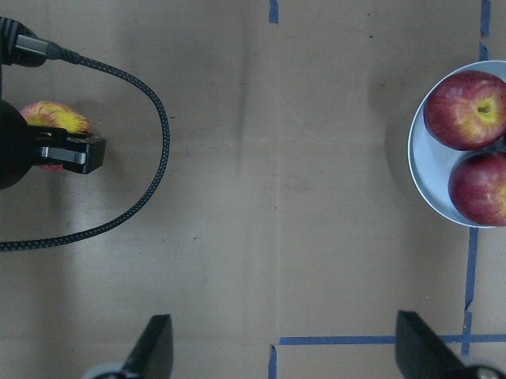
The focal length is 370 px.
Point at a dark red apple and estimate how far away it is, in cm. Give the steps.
Position in the image: (464, 110)
Endpoints: (464, 71), (464, 150)
Size in the image = 150 - 71 = 79 px
Actual size: about 7.8 cm
Distance = focal length * actual size / size in the image = 370 * 7.8 / 79 = 36.5 cm
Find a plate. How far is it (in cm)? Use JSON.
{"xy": [432, 161], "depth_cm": 41.4}
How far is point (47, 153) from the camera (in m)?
0.279
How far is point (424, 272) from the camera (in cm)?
44.0
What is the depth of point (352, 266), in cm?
43.8
